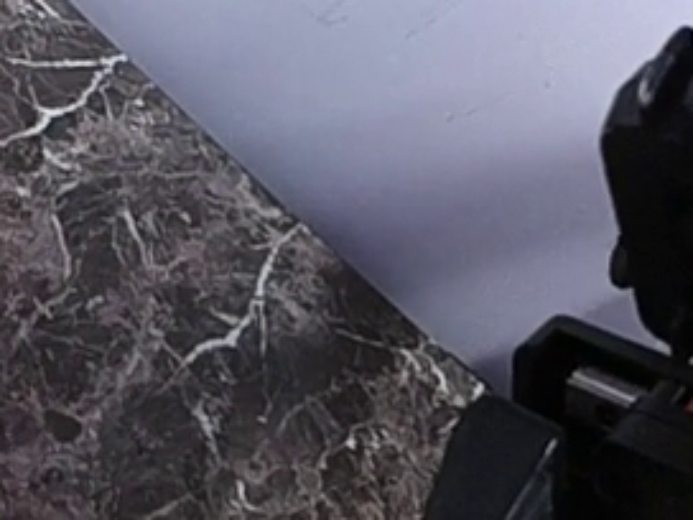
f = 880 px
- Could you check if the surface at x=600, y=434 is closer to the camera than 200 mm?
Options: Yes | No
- Yes
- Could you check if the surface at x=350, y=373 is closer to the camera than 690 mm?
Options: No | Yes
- Yes
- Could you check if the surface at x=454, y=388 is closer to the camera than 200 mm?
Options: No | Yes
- No
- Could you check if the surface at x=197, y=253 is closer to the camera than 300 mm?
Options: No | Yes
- No
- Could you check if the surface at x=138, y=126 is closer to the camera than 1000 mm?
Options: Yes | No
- Yes
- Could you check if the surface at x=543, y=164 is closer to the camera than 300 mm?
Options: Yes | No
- No
